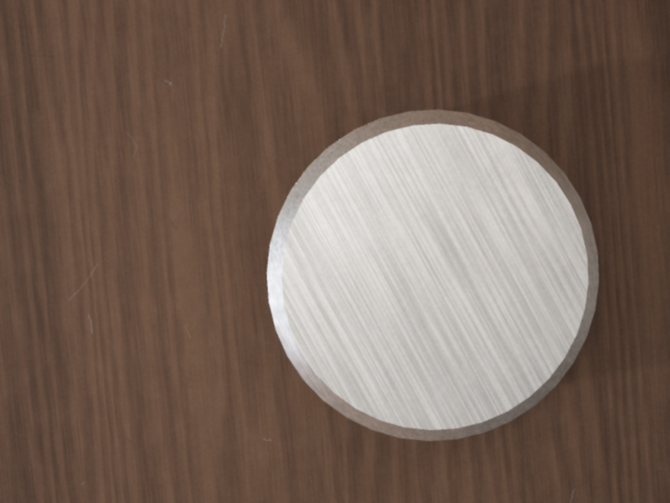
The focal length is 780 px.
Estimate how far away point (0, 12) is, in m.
0.226
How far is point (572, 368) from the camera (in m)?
0.232
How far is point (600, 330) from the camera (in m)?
0.231
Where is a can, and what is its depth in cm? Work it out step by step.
Pixel: (432, 275)
Endpoints: (359, 422), (506, 127)
Size in pixels = sqrt((506 - 359)**2 + (422 - 127)**2) = 330 px
Real size ~ 8.3 cm
Distance = focal length * real size / size in pixels = 780 * 8.3 / 330 = 19.6 cm
